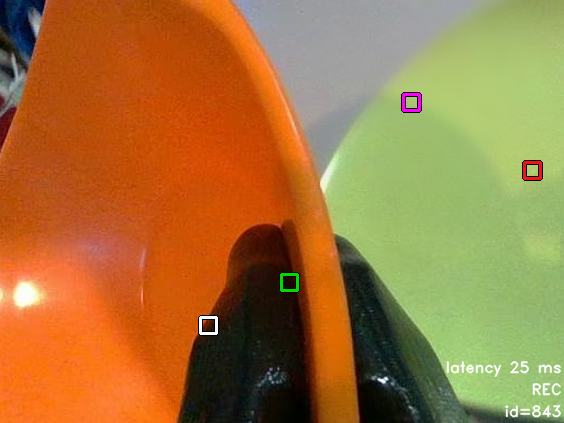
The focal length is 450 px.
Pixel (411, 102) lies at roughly 23.7 cm from the camera.
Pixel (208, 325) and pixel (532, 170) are 15.7 cm apart.
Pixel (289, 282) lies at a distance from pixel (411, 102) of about 19.3 cm.
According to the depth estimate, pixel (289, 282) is 6.9 cm from the camera.
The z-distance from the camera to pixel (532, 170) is 17.7 cm.
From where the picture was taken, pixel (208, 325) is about 6.8 cm away.
